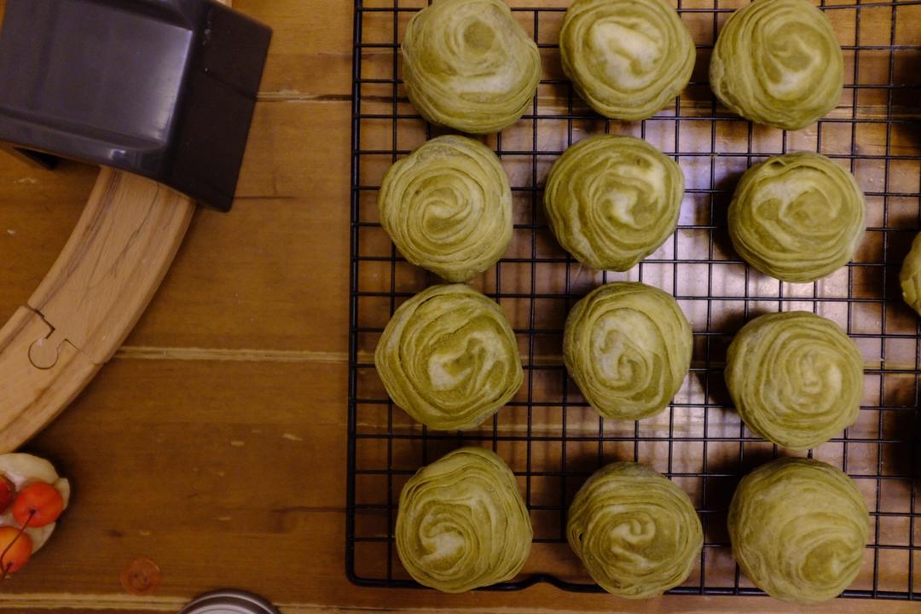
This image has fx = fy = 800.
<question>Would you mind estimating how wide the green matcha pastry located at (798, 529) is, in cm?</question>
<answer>about 5.7 cm</answer>
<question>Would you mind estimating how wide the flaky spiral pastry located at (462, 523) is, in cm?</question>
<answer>about 5.6 cm</answer>
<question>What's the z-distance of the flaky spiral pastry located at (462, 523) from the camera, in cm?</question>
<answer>about 30.0 cm</answer>
